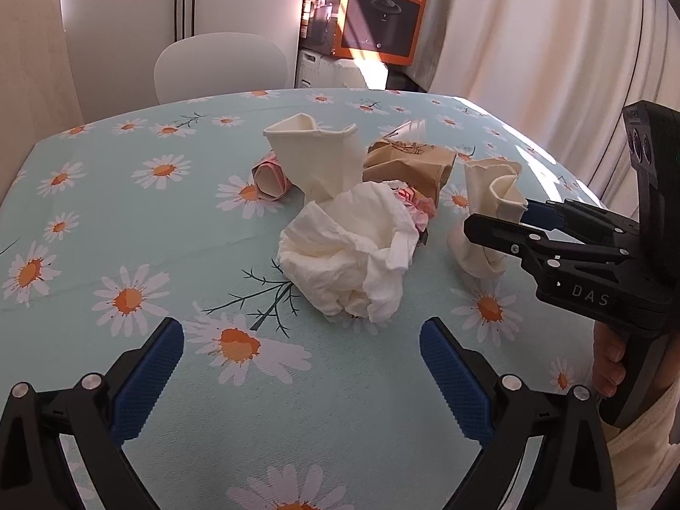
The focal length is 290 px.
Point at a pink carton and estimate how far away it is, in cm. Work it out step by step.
Position in the image: (270, 176)
Edges: (259, 162), (282, 196)
Apparent size = sqrt((282 - 259)**2 + (196 - 162)**2) = 41 px
True size ~ 3.3 cm
Distance from the camera = focal length * true size / apparent size = 290 * 3.3 / 41 = 23.3 cm
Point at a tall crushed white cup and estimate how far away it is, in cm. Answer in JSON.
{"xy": [316, 152], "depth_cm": 15.9}
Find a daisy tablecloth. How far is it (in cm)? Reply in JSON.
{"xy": [111, 224], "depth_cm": 20.1}
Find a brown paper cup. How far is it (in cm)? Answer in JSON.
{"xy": [411, 162], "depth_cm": 22.6}
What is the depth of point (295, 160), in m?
0.168
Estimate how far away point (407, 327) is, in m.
0.165
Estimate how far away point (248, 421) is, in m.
0.119
